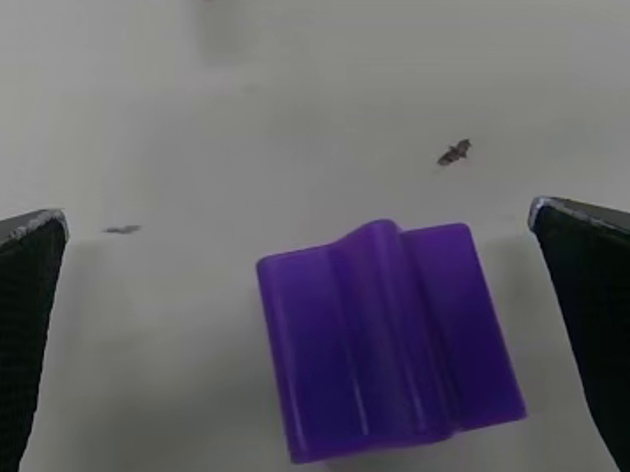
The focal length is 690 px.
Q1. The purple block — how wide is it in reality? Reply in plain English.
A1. Around 0.031 m across.

